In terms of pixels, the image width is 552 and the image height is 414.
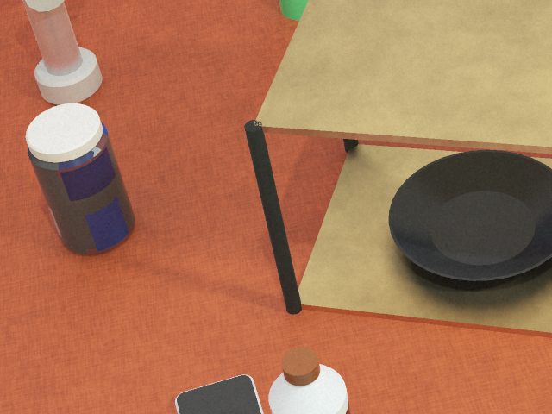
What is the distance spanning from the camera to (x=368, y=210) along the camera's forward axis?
1390 millimetres

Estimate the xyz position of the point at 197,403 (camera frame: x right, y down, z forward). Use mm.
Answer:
(-71, 180, 1245)

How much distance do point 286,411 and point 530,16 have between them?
0.41 m

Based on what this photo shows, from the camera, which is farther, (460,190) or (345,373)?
(460,190)

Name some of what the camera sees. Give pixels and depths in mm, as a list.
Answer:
- plate (475, 216): 1355 mm

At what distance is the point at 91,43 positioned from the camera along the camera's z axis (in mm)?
1692

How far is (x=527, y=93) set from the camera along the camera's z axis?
44.58 inches

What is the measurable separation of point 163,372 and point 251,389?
9.5cm

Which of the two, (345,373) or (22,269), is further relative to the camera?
(22,269)

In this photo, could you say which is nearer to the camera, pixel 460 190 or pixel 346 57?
pixel 346 57

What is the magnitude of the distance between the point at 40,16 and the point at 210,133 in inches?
9.17

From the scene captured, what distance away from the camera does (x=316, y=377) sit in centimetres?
108.9

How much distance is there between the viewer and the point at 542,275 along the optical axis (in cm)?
129.0

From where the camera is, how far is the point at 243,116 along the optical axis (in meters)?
1.54

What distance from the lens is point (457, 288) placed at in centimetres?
129.5

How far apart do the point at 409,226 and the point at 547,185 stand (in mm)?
144

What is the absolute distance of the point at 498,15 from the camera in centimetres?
121.5

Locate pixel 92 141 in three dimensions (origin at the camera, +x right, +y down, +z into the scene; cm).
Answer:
(-17.9, -6.4, 133.1)
